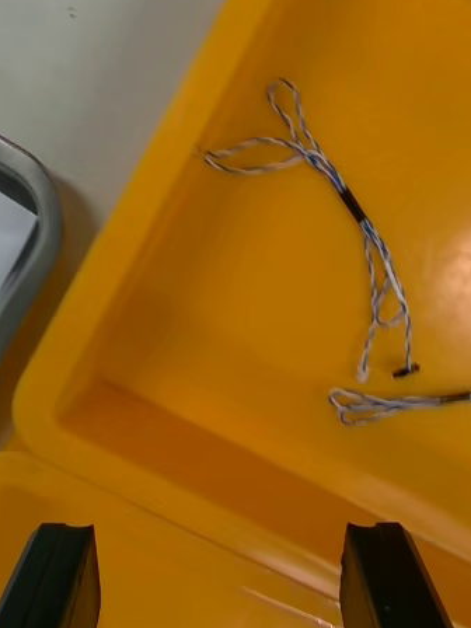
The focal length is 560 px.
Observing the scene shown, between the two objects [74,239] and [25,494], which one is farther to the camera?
[74,239]

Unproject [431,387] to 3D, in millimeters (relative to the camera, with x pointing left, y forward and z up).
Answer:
(-106, 305, -39)

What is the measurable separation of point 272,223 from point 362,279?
56 millimetres

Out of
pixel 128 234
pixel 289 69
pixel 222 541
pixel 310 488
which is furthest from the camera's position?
pixel 310 488

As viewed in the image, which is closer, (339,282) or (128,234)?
(128,234)

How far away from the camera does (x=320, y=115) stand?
0.897ft

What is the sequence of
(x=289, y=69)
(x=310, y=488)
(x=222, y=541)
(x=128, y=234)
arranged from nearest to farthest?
(x=128, y=234) → (x=222, y=541) → (x=289, y=69) → (x=310, y=488)

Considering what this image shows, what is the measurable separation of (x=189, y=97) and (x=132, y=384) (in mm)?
153

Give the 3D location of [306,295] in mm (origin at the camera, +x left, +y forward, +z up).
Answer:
(-37, 290, 10)

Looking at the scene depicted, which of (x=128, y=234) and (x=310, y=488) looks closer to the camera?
(x=128, y=234)

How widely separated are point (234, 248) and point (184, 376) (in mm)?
72

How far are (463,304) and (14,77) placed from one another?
0.26 meters

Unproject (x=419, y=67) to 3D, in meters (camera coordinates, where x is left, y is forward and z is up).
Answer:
(-0.094, 0.273, 0.125)

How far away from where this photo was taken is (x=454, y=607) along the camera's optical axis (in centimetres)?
27.5

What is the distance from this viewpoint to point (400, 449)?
1.023 ft

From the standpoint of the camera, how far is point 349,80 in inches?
10.69

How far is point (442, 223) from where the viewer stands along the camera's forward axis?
0.947ft

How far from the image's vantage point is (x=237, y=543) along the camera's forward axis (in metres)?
0.24

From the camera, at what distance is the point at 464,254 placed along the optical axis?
29.3cm

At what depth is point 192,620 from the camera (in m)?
0.32

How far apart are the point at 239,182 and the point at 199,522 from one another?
16.0cm

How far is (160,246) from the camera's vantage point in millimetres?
281

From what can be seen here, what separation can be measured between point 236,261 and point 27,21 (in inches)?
6.17
